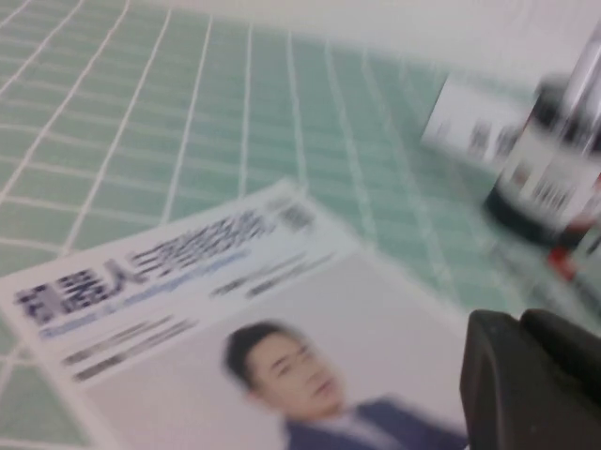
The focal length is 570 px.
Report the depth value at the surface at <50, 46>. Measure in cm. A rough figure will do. around 54 centimeters
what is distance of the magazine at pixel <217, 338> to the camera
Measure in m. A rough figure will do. around 0.30 meters
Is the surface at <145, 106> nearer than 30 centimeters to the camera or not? no
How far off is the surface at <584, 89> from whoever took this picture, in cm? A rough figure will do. around 42 centimeters
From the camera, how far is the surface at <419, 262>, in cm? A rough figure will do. around 40 centimeters
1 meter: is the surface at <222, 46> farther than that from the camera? no
